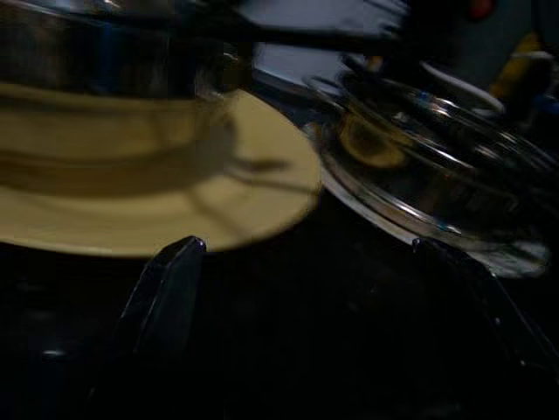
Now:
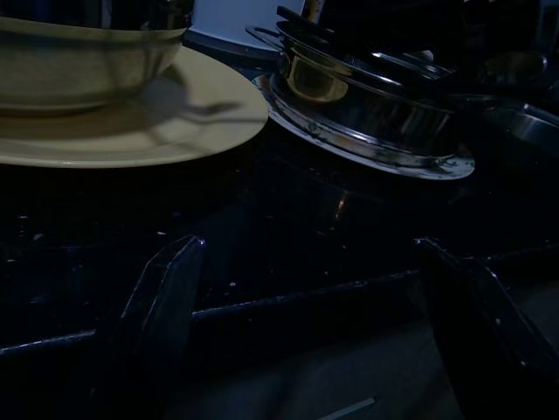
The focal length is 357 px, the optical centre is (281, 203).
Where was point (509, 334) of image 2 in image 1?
on the gripper
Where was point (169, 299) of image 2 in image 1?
on the gripper
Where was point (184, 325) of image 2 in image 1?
on the gripper
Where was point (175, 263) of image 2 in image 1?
on the gripper
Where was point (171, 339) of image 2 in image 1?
on the gripper
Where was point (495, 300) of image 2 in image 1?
on the gripper
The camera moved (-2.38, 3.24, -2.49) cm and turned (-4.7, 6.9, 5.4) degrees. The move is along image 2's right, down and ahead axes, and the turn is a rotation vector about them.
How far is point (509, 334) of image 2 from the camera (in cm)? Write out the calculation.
Same point in image 1: it moves with the camera, so can't triangulate
Depth ≈ 6.6 cm
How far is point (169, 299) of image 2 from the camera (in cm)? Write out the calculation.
Same point in image 1: it moves with the camera, so can't triangulate
Depth ≈ 7.7 cm
